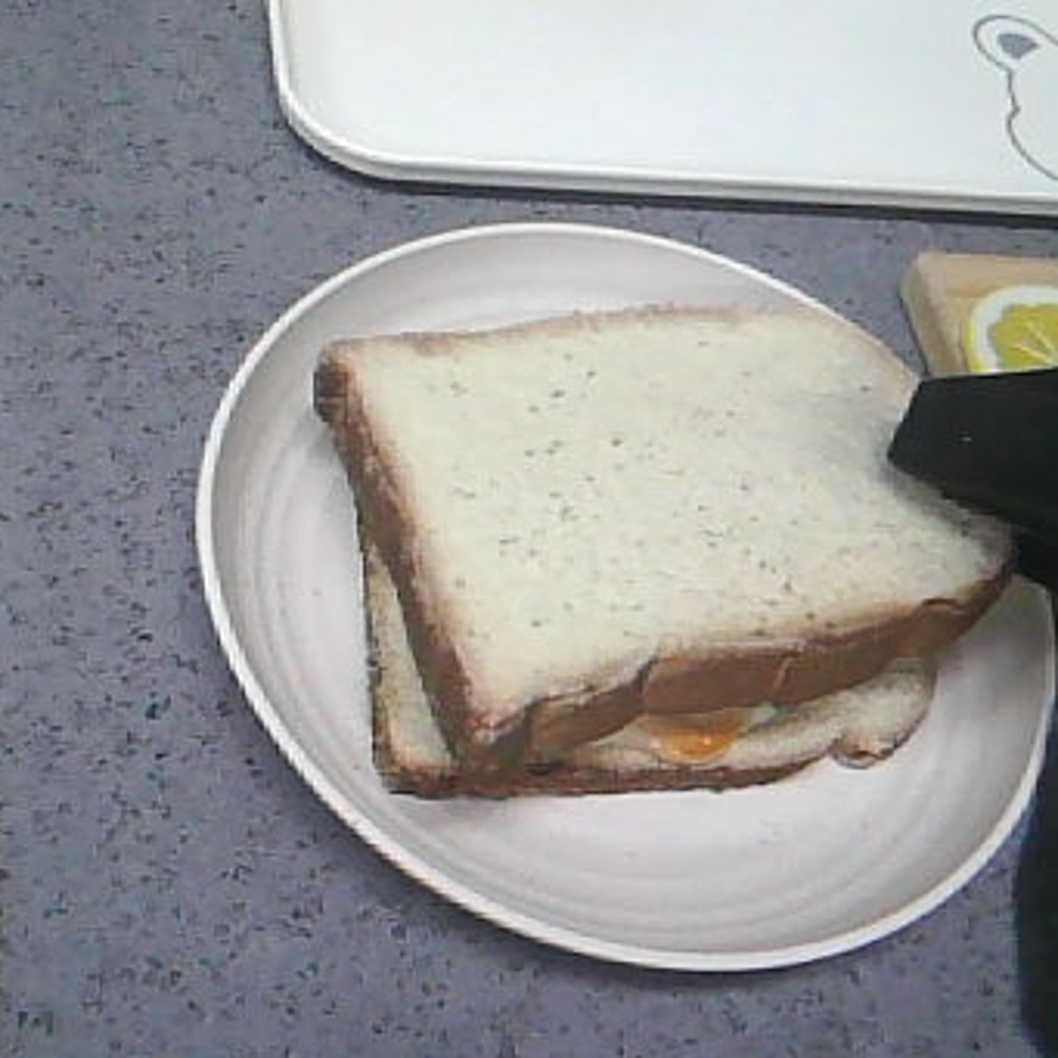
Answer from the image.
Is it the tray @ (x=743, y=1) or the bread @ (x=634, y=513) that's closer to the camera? Going with the bread.
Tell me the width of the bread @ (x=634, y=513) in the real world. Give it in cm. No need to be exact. roughly 12 centimeters
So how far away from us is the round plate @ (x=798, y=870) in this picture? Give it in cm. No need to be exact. The depth is 32 centimeters.
